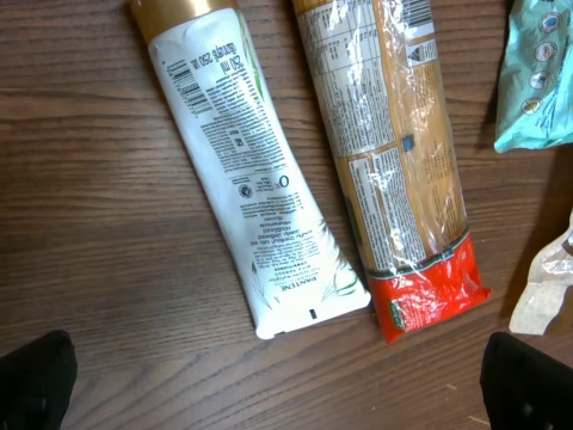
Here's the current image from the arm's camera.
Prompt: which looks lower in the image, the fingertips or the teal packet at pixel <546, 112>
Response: The fingertips are lower in the image.

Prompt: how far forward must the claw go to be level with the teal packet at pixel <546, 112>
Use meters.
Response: Still 0.202 m.

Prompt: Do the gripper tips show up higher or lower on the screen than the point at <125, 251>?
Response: In the shot, the gripper tips appear lower than the point at <125, 251>.

